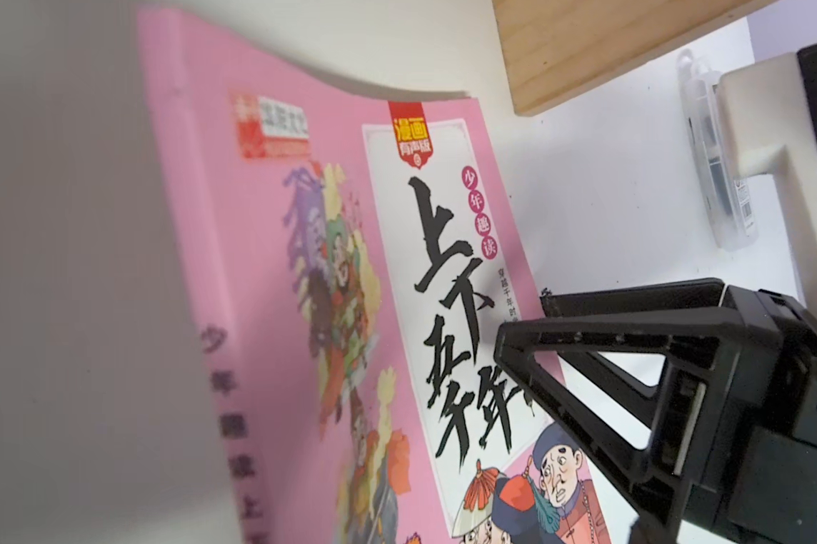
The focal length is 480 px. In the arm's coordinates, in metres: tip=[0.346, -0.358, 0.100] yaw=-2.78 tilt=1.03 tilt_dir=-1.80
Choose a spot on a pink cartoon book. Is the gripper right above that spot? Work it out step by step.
Pink cartoon book: at (389, 340)
Spot straight below the gripper: (314, 497)
Gap right in the picture ≈ 0.012 m
Gap up in the picture ≈ 0.044 m
Picture right, in the arm's axes = (cos(yaw), sin(yaw)) = (cos(-2.78), sin(-2.78)) = (-0.935, -0.354)
Picture up, in the arm's axes = (-sin(yaw), cos(yaw)) = (0.354, -0.935)
Move = gap right · picture right + gap up · picture up = 0.012 · (-0.935, -0.354) + 0.044 · (0.354, -0.935) = (0.004, -0.045) m
New position = tip + move = (0.346, -0.358) + (0.004, -0.045) = (0.350, -0.403) m
Length of the move = √(0.004² + (-0.045)²) = 0.045 m
Lined up (within 0.02 m)? 0.045 ≥ 0.02, so no
